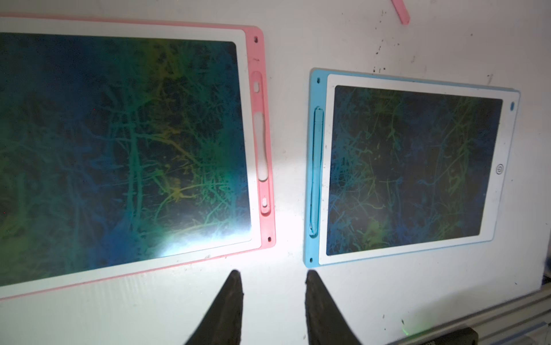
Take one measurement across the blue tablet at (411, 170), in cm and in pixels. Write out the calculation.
Physical size ~ 19.0 cm
Edge pixels: (408, 252), (415, 79)
Apparent size = sqrt((415 - 408)**2 + (252 - 79)**2) = 173 px
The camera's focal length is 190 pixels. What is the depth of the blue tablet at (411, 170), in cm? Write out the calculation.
Depth = focal length * physical size / apparent size = 190 * 19.0 / 173 = 20.9 cm
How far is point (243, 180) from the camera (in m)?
0.18
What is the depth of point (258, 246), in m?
0.19
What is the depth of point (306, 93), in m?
0.18
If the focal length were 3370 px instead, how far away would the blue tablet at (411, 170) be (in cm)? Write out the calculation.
Depth = focal length * physical size / apparent size = 3370 * 19.0 / 173 = 370.1 cm
